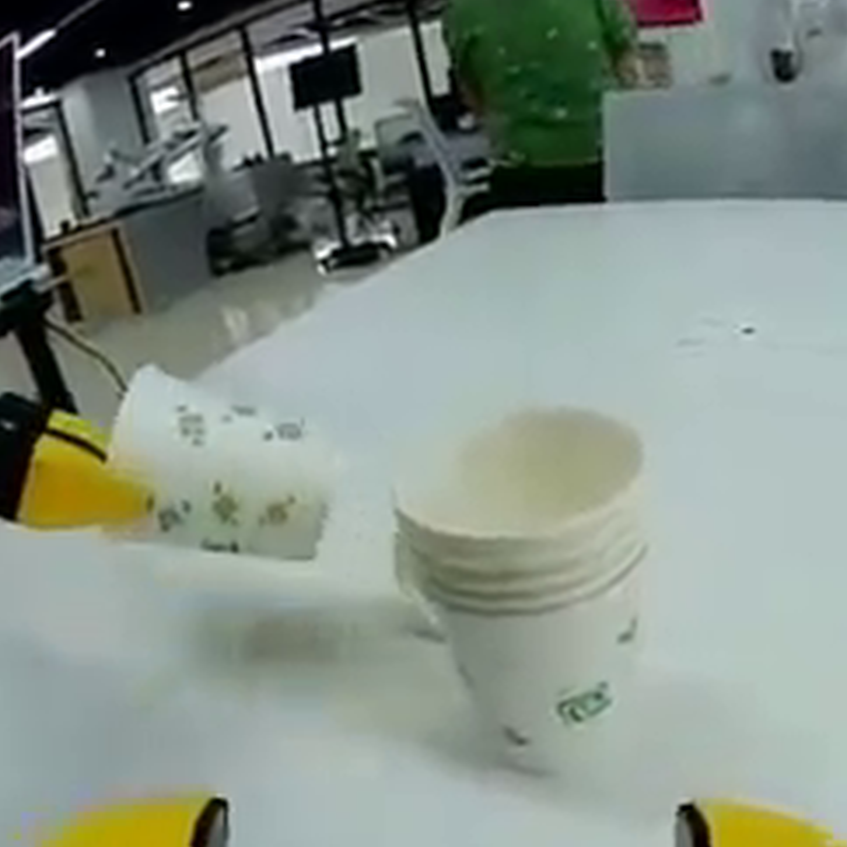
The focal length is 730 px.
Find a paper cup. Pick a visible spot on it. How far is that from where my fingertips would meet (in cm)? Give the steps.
Where the fingertips would meet: pixel (508, 743), depth: about 12.8 cm
Paper cup: pixel (243, 481), depth: about 25.3 cm
Ahead = object depth - fingertip depth = 25.3 - 12.8 = 12.5 cm
Right of the fingertips: about -8.4 cm
Down from the fingertips: about -4.2 cm
Total distance = sqrt(ahead^2 + right^2 + down^2) = sqrt(12.5^2 + (-8.4)^2 + (-4.2)^2) = 15.6 cm
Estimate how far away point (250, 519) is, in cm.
25.7
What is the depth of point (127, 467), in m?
0.237
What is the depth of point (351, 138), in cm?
418.6
